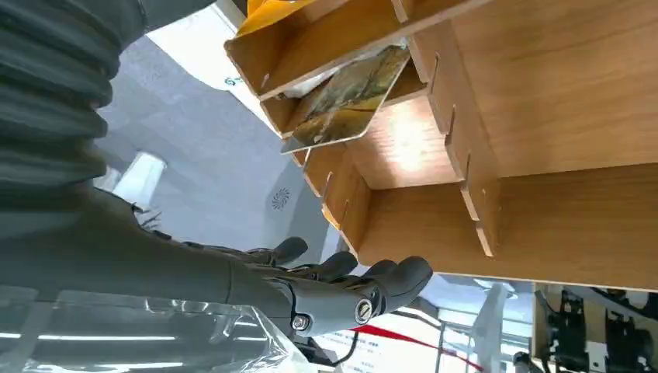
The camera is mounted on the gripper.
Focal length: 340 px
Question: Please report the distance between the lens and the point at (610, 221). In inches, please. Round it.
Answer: 6in

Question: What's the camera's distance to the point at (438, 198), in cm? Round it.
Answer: 23cm

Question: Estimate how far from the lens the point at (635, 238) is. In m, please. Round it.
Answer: 0.15m

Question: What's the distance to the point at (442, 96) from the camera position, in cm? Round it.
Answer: 15cm

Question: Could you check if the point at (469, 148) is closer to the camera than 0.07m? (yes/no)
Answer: no

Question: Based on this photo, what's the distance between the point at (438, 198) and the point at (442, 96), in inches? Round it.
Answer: 4in

